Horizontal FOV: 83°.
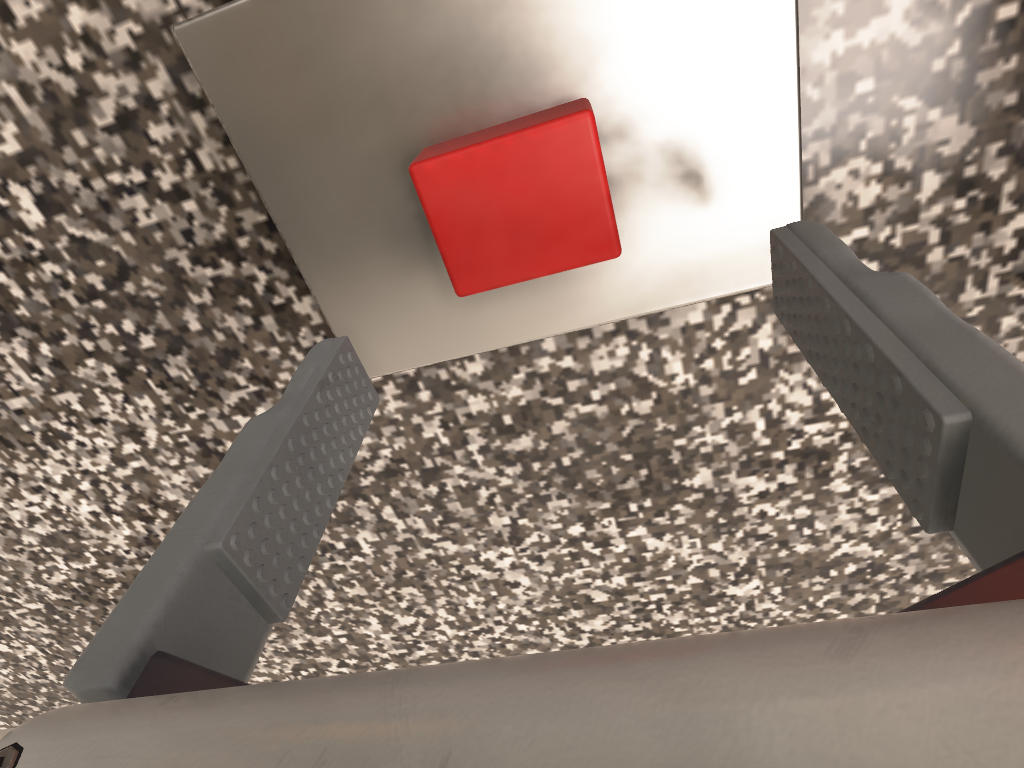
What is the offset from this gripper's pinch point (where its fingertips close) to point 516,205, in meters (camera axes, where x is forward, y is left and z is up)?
(0.009, 0.009, 0.033)

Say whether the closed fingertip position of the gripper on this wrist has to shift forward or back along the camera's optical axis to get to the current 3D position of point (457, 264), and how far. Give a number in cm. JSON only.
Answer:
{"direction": "forward", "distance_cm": 1.9}

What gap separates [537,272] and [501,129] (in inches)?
1.53

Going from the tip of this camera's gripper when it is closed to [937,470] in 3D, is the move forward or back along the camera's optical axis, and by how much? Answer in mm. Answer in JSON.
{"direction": "back", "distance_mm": 69}

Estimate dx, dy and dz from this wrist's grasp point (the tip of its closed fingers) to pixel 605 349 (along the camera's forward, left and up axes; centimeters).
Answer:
(7.8, -2.6, -0.2)

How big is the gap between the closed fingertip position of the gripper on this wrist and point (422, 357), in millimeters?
77

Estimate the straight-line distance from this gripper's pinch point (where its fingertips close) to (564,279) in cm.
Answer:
4.8

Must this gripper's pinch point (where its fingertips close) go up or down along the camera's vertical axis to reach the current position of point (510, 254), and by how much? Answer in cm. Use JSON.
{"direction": "up", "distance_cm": 2.1}

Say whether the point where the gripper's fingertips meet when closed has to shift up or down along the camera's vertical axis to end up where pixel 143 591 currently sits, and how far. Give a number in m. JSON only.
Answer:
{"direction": "down", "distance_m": 0.047}

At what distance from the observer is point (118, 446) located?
26.9 centimetres

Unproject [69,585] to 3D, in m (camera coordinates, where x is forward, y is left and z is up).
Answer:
(0.334, 0.257, -0.117)

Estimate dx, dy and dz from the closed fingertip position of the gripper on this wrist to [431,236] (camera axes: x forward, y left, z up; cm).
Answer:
(3.8, 3.6, 3.2)

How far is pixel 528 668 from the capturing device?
47mm

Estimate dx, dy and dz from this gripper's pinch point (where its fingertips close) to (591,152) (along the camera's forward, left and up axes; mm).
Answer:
(0, -10, 44)

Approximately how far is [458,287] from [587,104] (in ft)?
0.196

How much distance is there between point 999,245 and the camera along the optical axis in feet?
0.629

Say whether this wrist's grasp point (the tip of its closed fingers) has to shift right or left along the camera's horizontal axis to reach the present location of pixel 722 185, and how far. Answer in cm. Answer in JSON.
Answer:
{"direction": "right", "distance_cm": 5.2}

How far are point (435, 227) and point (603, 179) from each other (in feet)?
0.154

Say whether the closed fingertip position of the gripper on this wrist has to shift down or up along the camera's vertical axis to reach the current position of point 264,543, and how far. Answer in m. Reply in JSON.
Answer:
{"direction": "down", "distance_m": 0.044}

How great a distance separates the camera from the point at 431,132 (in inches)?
6.52
